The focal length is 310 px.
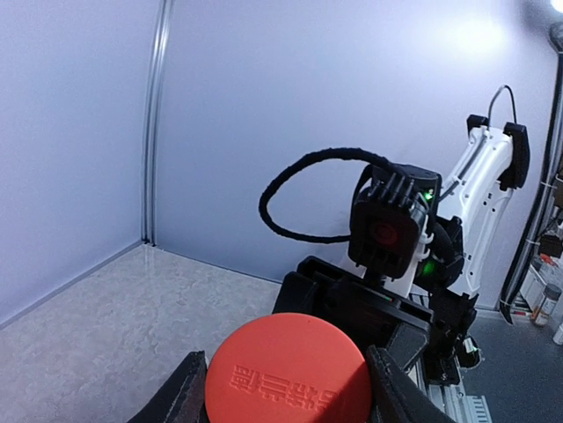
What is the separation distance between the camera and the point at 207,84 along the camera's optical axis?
0.716m

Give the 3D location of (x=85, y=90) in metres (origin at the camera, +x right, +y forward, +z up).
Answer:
(-0.414, 0.529, 0.255)

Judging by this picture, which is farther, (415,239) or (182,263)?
(182,263)

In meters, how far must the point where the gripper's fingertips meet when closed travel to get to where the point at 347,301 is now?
0.098

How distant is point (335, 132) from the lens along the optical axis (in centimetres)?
67.6

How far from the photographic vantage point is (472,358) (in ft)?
1.628

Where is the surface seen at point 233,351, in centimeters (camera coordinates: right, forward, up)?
(-1.5, 8.5, -4.1)

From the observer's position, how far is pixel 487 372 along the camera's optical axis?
451 mm

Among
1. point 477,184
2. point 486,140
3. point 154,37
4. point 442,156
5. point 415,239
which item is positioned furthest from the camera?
point 154,37

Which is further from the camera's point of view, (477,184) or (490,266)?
(490,266)

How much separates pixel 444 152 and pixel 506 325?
0.462m

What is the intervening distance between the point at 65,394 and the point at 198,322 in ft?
0.917

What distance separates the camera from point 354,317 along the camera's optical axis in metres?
0.184

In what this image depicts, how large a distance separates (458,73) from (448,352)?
580 millimetres

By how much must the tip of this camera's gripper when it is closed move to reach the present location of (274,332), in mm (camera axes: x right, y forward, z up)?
(-4, -5, 14)

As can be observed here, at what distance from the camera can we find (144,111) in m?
0.744

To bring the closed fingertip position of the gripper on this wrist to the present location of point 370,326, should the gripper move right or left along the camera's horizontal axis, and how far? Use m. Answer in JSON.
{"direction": "right", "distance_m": 0.053}

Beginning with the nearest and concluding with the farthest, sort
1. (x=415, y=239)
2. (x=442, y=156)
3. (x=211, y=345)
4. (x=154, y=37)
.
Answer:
(x=415, y=239)
(x=211, y=345)
(x=442, y=156)
(x=154, y=37)

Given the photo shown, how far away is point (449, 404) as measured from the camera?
38.9 centimetres

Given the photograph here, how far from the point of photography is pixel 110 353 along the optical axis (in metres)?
0.412

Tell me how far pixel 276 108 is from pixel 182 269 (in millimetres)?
436

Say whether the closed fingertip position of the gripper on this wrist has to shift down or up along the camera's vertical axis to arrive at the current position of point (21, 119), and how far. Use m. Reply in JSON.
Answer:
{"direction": "up", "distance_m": 0.214}

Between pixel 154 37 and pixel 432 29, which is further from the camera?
pixel 154 37

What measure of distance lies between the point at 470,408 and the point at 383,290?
0.407 m

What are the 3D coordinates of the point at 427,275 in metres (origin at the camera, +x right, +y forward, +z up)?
(0.141, 0.277, -0.062)

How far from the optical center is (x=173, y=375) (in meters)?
0.075

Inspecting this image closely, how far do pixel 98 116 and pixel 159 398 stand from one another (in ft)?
2.286
